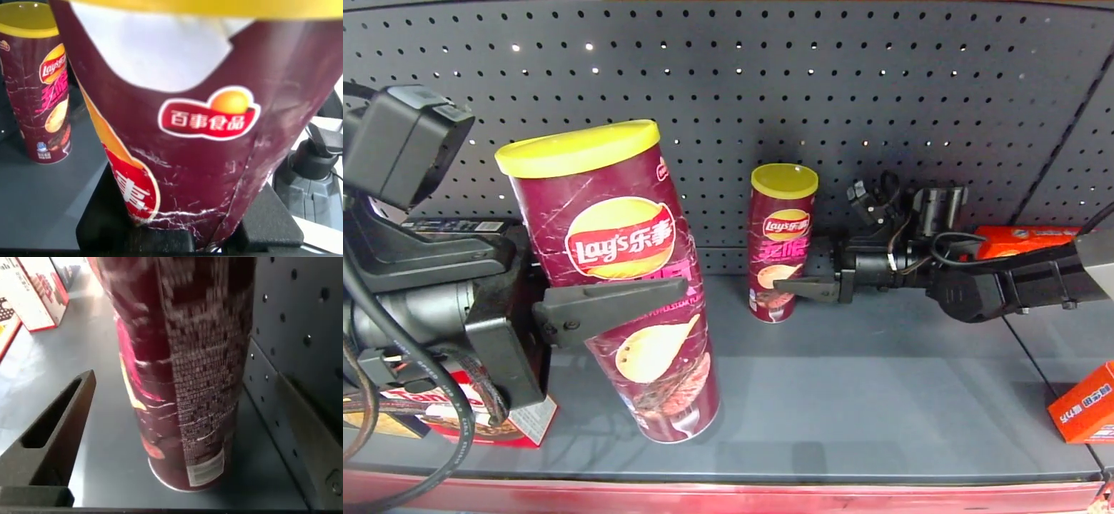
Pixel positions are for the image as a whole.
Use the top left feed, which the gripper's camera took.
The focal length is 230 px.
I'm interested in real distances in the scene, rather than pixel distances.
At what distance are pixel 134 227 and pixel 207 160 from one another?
0.037 meters

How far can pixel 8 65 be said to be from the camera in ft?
0.764

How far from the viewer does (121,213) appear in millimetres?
73

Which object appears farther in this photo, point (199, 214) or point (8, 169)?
point (8, 169)

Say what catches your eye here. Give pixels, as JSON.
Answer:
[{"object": "yellow plastic lid", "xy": [228, 7]}]

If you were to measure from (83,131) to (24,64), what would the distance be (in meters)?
0.187

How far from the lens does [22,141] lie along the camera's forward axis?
350mm

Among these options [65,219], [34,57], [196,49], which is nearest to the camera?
[196,49]

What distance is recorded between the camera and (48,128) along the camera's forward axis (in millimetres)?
296

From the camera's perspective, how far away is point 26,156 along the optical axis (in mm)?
336

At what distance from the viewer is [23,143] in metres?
0.348

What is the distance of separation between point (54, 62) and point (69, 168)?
0.166m

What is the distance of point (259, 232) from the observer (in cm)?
6.9

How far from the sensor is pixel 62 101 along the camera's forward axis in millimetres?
295

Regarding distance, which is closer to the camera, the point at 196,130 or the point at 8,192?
the point at 196,130

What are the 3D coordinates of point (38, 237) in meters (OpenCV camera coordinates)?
(-0.159, 0.130, 0.266)

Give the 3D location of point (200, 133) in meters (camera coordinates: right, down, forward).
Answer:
(0.005, 0.001, 0.043)

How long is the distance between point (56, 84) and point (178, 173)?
26.8 centimetres
